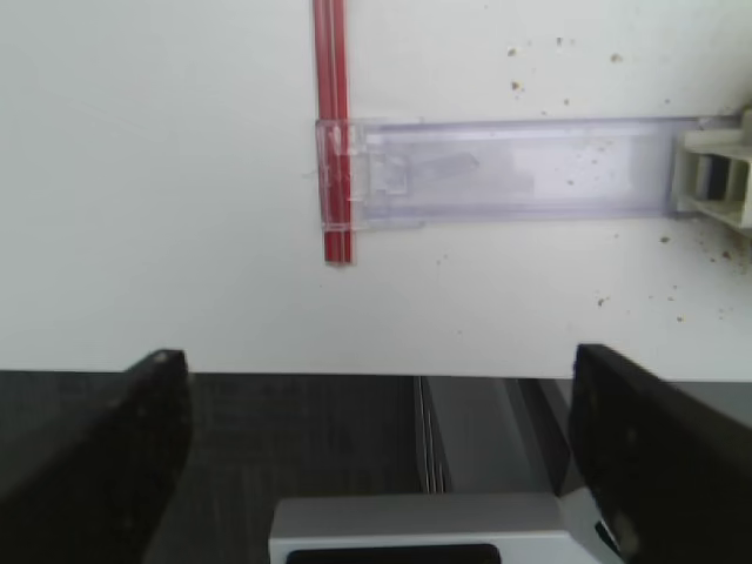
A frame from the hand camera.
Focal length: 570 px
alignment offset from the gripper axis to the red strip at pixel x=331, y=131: 0.6 inches left and 1.5 inches up.
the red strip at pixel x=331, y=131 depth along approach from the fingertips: 4.0 inches.
